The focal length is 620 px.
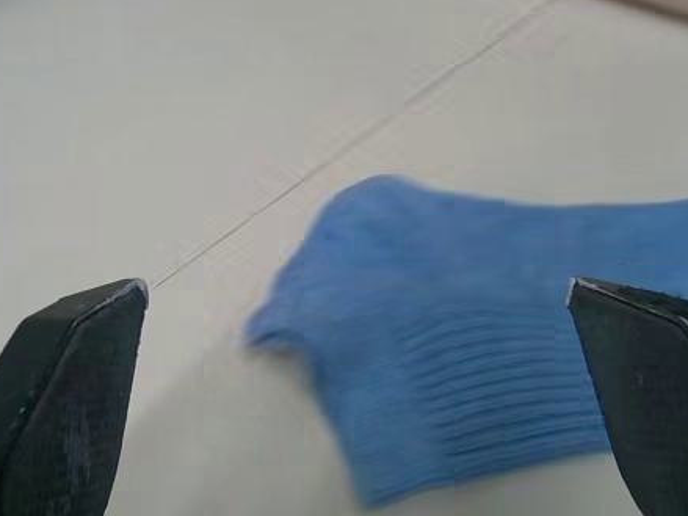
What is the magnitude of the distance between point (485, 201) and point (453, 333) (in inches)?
2.22

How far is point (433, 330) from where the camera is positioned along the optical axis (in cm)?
16.8

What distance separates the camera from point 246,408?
0.502 feet

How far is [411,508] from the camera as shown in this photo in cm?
13.6

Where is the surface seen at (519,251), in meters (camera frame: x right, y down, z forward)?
(0.052, -0.002, 0.189)

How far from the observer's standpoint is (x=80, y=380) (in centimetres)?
7.1

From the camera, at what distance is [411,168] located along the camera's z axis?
21.8cm

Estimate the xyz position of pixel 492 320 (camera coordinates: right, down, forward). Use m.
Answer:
(0.039, 0.017, 0.170)

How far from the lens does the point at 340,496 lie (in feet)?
0.46

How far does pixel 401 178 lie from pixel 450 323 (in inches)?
2.51

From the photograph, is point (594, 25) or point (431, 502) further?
point (594, 25)

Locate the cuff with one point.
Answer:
[524,334]

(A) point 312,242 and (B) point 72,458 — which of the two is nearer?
(B) point 72,458

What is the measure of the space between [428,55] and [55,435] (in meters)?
0.24

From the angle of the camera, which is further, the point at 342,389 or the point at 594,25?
the point at 594,25

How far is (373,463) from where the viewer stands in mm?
143

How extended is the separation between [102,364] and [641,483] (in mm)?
72

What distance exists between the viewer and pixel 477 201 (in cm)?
20.5
